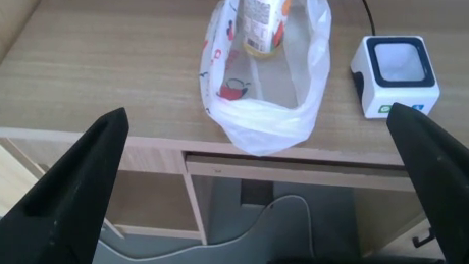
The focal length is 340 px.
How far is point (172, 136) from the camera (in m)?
0.490
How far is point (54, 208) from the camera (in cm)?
8.7
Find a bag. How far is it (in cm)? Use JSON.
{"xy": [273, 114], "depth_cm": 41.5}
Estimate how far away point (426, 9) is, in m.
0.652
